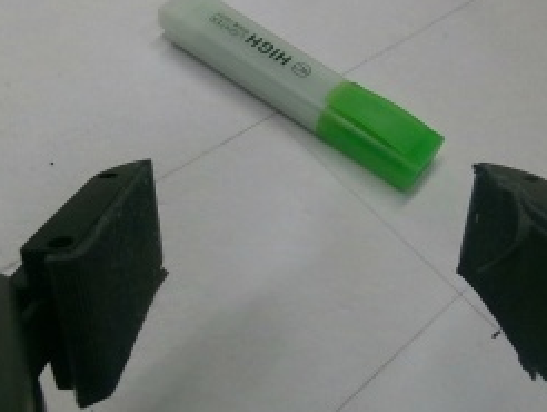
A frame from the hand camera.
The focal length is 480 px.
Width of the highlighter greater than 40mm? no
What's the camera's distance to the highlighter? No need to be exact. approximately 172mm
